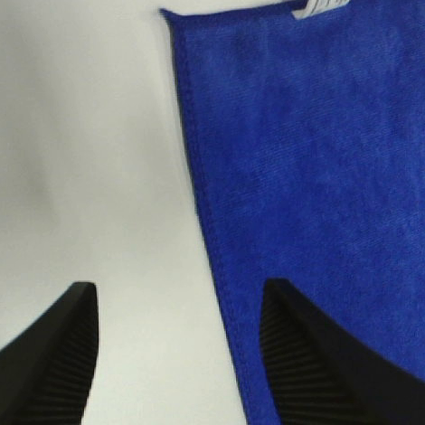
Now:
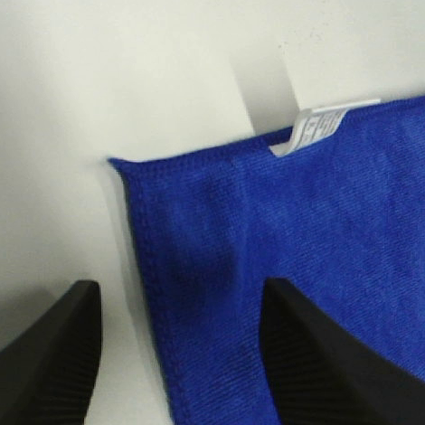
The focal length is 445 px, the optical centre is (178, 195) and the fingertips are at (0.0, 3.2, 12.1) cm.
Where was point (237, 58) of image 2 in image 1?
out of view
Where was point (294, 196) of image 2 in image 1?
[309, 58]
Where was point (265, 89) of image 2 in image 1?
out of view
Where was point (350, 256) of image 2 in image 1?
[352, 115]
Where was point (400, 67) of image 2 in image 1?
out of view
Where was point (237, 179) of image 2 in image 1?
[261, 36]
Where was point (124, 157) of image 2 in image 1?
[172, 10]
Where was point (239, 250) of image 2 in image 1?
[257, 94]
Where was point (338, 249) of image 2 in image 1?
[342, 107]
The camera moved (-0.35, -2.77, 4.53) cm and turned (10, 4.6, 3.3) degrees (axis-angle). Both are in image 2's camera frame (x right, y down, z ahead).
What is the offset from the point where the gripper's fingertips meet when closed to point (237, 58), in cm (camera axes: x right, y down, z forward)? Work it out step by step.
Match in image 1: out of view, so can't triangulate
Depth ≈ 15.8 cm
Right of the camera = (x - centre x) × depth / focal length = (237 - 178) × 15.8 / 445 = 2.1 cm
Down from the camera = (y - centre y) × depth / focal length = (58 - 195) × 15.8 / 445 = -4.9 cm
Offset = (right, down, depth) - fingertips = (2.1, -4.9, 15.8) - (0.0, 3.2, 12.1) = (2.1, -8.1, 3.7) cm
Between the fingers? no
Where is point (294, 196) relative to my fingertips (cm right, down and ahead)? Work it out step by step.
Match in image 1: (309, 58)
Lens distortion: small
Corrected for the turn = (309, 58) rotated by (-10, -4.6, -3.3) degrees = (261, 135)
Disparity in y = 135 - 196 = -61 px
Pixels from centre = 135 - 195 = -60 px
Depth = (focal length × move down - pixels from centre × move ahead) / disparity = (445 × (-2.77) - (-60) × 4.53) / (-61) = (-1232.65 - (-271.8)) / (-61) = -960.85 / (-61) = 15.8 cm
Right of the camera = (x - centre x) × depth / focal length = (294 - 178) × 15.8 / 445 = 4.1 cm
Down from the camera = (y - centre y) × depth / focal length = (196 - 195) × 15.8 / 445 = 0.0 cm
Offset = (right, down, depth) - fingertips = (4.1, 0.0, 15.8) - (0.0, 3.2, 12.1) = (4.1, -3.2, 3.7) cm
Between the fingers? no
